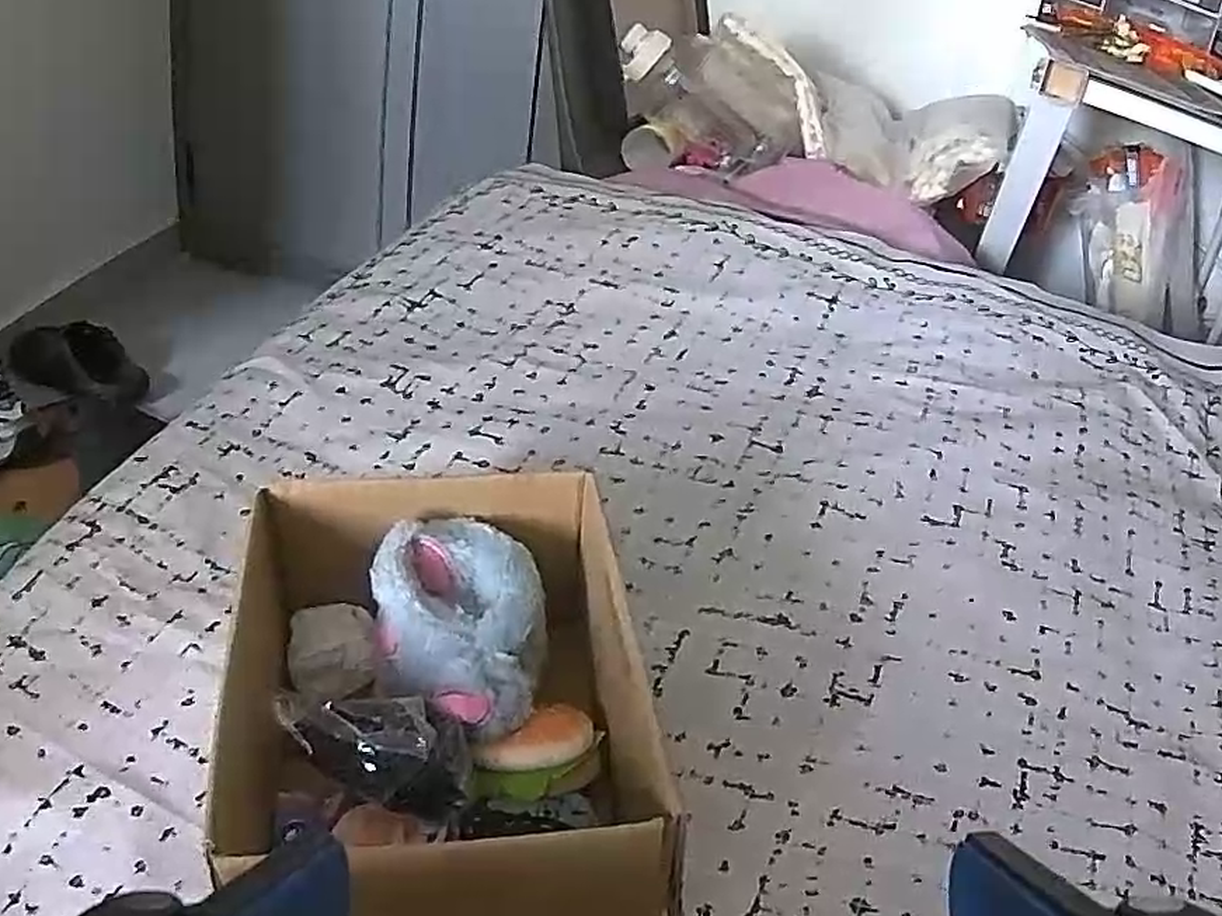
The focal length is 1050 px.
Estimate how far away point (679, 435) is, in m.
0.65
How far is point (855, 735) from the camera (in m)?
0.48
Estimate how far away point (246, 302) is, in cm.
164.0
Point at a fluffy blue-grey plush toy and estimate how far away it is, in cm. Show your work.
Position in the image: (456, 588)
Opposite edges: (378, 629), (545, 629)
Span in the image = 545 − 378 = 167 px
Actual span ≈ 6.9 cm
Distance from the camera = focal length × actual span ÷ span in the image = 1050 × 6.9 ÷ 167 = 43.4 cm
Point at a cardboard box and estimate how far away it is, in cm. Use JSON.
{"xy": [559, 898], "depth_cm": 33.3}
